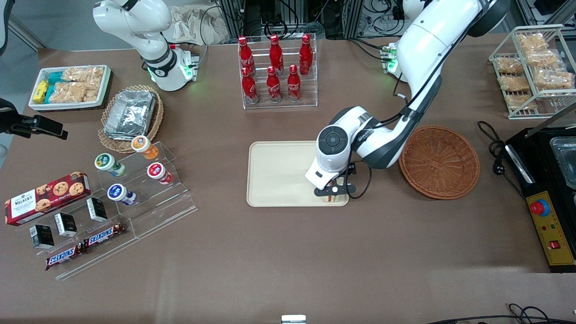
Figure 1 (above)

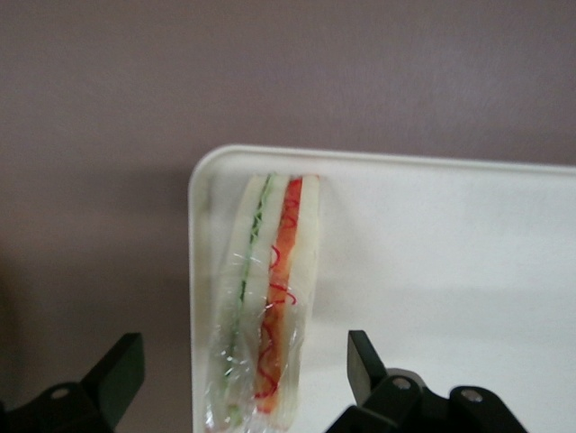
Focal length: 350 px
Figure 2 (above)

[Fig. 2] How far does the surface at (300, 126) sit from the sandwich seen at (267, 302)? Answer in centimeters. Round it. 12cm.
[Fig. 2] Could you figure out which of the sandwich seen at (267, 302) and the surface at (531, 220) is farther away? The surface at (531, 220).
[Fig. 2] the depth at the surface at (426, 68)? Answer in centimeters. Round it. 22cm.
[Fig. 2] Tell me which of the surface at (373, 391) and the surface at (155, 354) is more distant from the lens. The surface at (155, 354).
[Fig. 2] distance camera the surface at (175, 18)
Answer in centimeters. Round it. 23cm.
